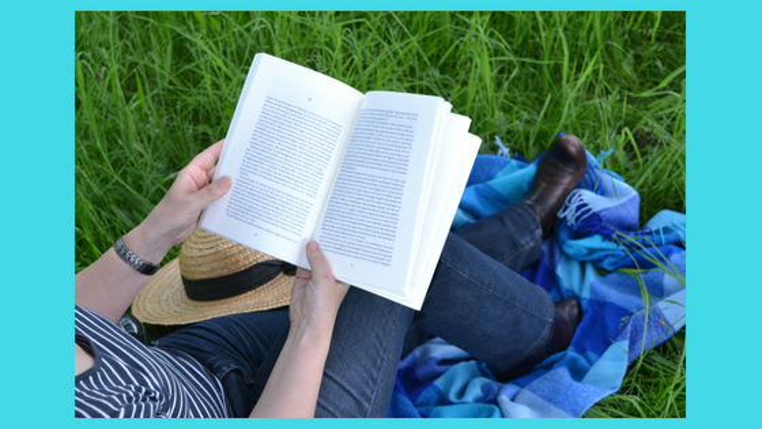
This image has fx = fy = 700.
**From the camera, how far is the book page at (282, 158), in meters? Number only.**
0.815

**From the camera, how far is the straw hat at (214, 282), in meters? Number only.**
0.990

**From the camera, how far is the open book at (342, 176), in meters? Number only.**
0.816

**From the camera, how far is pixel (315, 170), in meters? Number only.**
0.819

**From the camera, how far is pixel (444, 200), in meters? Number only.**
0.800

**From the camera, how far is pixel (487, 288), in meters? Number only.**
0.914

